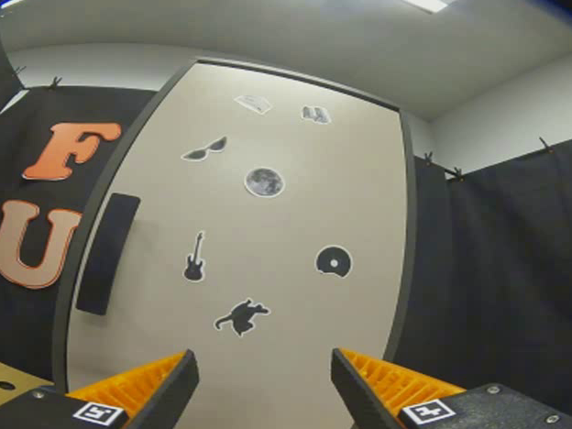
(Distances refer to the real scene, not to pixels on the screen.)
Now find how far pixel x=256, y=280 is from pixel x=239, y=315.
about 0.043 m

What's the camera depth reading for pixel x=89, y=149?
about 0.705 m

What is the true 3D distance from pixel x=216, y=82 to pixel x=89, y=149?
about 0.563 m

Find the distance between pixel x=182, y=272 and the camera.
about 0.268 m

Is pixel x=337, y=246 farther from the camera than pixel x=216, y=82?
nope

